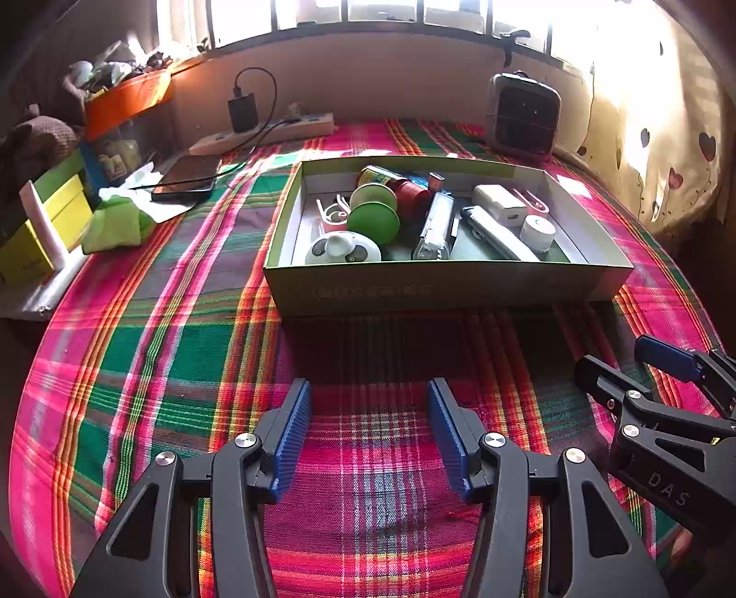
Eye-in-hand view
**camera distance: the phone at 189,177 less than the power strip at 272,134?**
yep

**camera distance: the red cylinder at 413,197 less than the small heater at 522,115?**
yep

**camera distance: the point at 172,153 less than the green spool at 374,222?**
nope

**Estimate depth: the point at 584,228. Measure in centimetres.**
18.1 cm

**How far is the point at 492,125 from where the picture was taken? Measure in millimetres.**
319 mm

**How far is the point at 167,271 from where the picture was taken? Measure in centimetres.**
18.5 cm

